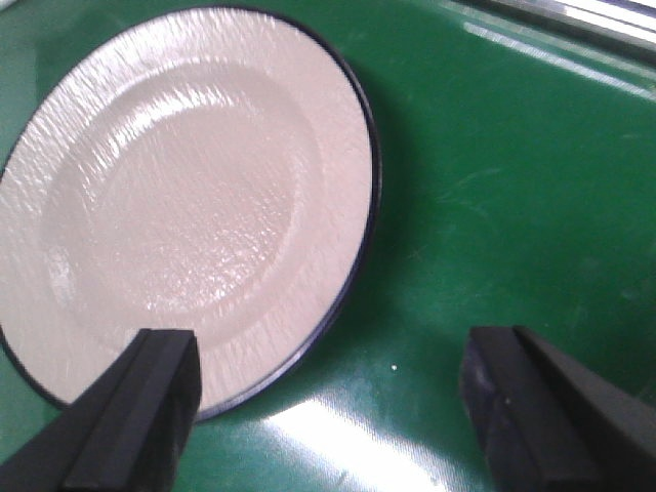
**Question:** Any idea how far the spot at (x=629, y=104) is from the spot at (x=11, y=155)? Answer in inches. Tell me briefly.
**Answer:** The estimated distance from the spot at (x=11, y=155) to the spot at (x=629, y=104) is 13.3 inches.

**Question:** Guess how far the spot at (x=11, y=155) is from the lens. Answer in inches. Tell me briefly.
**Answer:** The camera sees the spot at (x=11, y=155) at a depth of 11.9 inches.

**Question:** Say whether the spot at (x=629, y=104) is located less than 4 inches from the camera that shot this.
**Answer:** No

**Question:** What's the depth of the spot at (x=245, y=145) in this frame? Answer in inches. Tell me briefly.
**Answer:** The camera sees the spot at (x=245, y=145) at a depth of 11.1 inches.

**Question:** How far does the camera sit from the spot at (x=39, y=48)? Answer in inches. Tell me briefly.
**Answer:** The spot at (x=39, y=48) sits 15.4 inches from the camera.

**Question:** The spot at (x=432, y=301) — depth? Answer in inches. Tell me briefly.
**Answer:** Looking through the camera, the spot at (x=432, y=301) is about 9.7 inches away.

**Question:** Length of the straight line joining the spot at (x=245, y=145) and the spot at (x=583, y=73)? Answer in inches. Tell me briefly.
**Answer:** Measured point to point, the spot at (x=245, y=145) and the spot at (x=583, y=73) are 7.1 inches apart.

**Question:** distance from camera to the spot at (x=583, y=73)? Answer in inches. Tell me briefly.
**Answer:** The estimated depth of the spot at (x=583, y=73) from the camera is 10.2 inches.

